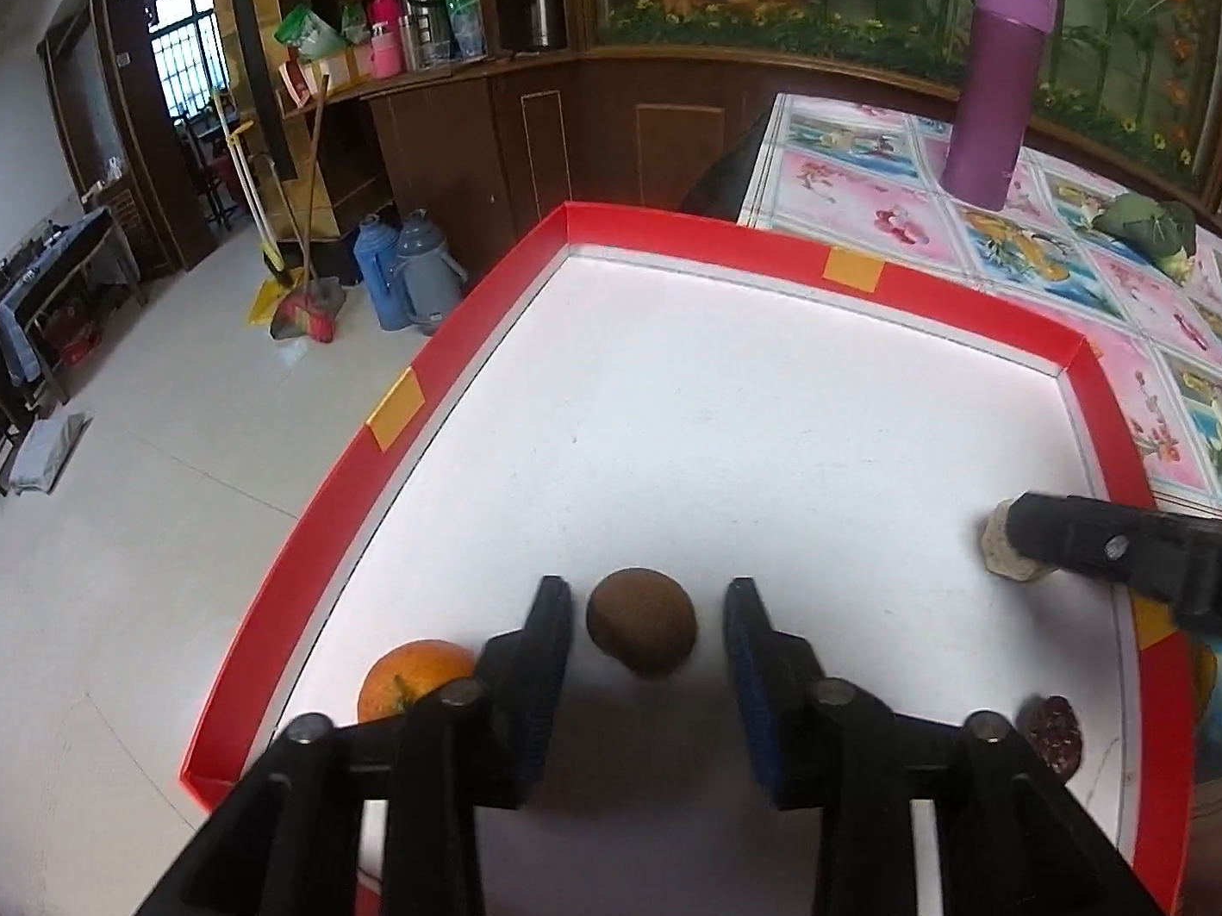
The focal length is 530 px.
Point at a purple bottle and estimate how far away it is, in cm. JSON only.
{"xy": [994, 91], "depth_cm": 26.3}
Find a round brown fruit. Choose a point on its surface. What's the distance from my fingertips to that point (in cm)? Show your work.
Where the fingertips would meet: pixel (646, 592), depth ≈ 13.1 cm
Round brown fruit: pixel (643, 621), depth ≈ 10.7 cm
Ahead = object depth - fingertip depth = 10.7 - 13.1 = -2.4 cm
Right of the fingertips ≈ -0.1 cm
Down from the fingertips ≈ 0.0 cm
Total distance = √(ahead² + right² + down²) = √((-2.4)² + (-0.1)² + 0.0²) = 2.4 cm
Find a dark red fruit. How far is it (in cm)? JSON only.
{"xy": [1055, 733], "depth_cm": 9.1}
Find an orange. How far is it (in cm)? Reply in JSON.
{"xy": [417, 677], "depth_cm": 8.8}
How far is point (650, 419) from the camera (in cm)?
16.9
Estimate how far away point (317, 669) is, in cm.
11.2
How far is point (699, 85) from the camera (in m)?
1.02
